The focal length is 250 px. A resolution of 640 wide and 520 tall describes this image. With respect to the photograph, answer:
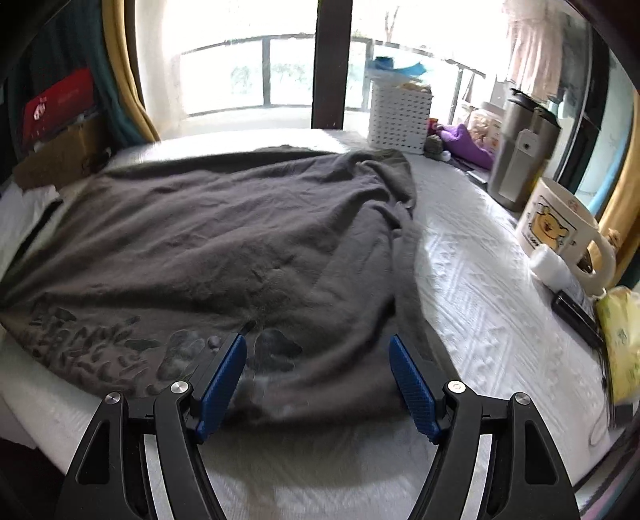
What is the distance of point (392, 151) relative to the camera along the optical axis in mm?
303

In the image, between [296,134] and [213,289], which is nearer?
[213,289]

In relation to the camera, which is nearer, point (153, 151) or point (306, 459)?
point (306, 459)

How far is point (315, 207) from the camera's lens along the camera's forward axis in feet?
0.71

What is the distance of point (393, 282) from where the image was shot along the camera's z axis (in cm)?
15.5

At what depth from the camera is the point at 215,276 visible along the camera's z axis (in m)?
0.16

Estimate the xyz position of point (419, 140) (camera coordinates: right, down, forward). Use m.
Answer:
(0.170, -0.224, 0.342)

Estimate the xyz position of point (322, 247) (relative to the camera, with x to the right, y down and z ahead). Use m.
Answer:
(0.004, -0.019, 0.178)

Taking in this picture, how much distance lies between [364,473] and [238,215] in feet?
0.71

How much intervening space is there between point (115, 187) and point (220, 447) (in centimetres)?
35.4

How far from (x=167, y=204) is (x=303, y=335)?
0.685 feet

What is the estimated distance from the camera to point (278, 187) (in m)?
0.24

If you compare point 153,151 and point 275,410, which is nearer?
point 275,410

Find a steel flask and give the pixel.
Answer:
[520,160]

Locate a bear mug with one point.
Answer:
[560, 224]

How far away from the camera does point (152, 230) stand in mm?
197

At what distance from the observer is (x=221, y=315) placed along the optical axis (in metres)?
0.15

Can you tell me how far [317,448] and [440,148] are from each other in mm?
435

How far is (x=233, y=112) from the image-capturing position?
1.50m

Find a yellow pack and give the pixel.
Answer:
[620, 340]

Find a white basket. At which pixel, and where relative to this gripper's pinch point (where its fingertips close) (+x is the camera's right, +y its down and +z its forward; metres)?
(400, 116), offset (0.131, -0.287, 0.186)
